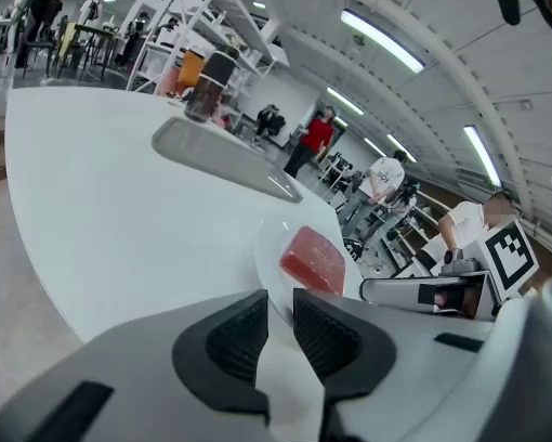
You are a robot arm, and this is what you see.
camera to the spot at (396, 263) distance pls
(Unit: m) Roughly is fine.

3.23 meters

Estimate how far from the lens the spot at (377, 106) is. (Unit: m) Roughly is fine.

3.18 meters

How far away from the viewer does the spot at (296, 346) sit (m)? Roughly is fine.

0.13 meters

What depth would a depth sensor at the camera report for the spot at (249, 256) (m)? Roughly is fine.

0.19 meters

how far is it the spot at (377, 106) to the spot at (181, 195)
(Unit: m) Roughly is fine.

4.93 meters

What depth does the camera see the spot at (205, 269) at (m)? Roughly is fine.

0.15 meters

